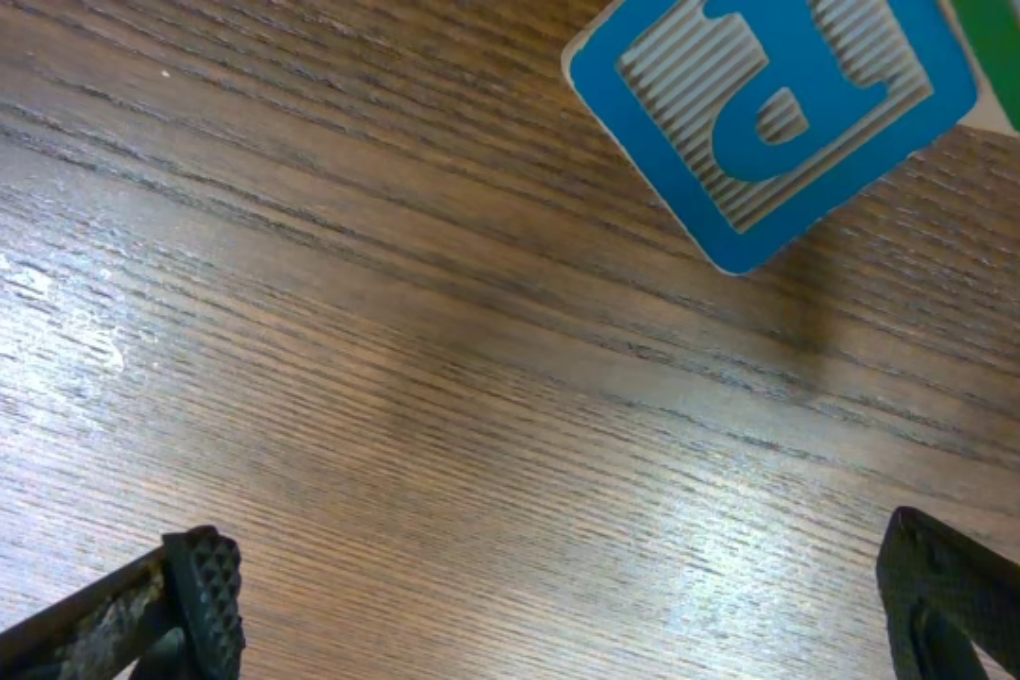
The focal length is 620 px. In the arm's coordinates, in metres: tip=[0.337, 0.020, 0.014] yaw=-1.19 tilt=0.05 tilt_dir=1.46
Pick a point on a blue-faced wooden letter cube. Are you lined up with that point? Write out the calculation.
Blue-faced wooden letter cube: pixel (767, 101)
Spot straight below the gripper: (541, 465)
Gap right in the image ≈ 0.022 m
Gap up in the image ≈ 0.066 m
Image right, in the arm's axes = (cos(yaw), sin(yaw)) = (cos(-1.19), sin(-1.19)) = (0.372, -0.928)
Image up, in the arm's axes = (-sin(yaw), cos(yaw)) = (0.928, 0.372)
Move = gap right × image right + gap up × image up = 0.022 × (0.372, -0.928) + 0.066 × (0.928, 0.372) = (0.069, 0.004) m
New position = tip + move = (0.337, 0.020) + (0.069, 0.004) = (0.406, 0.024) m
Distance to move = √(0.069² + 0.004²) = 0.069 m
Lined up (within 0.02 m)? 0.069 ≥ 0.02, so no
